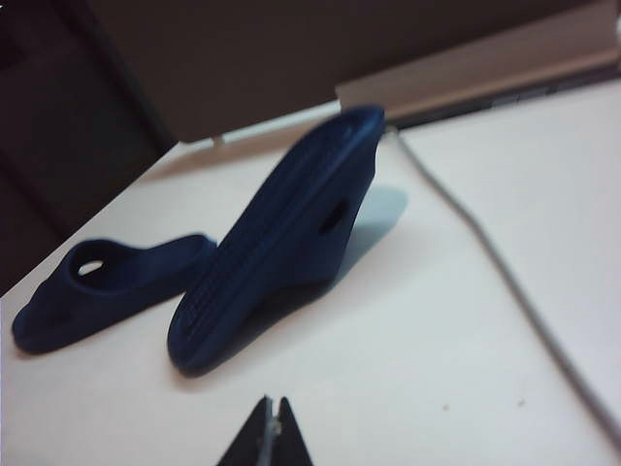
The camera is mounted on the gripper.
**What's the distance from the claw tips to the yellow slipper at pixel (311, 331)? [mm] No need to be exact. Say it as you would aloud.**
Not found

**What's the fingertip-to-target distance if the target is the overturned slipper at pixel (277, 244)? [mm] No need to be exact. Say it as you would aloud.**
Two hundred fifty-two millimetres

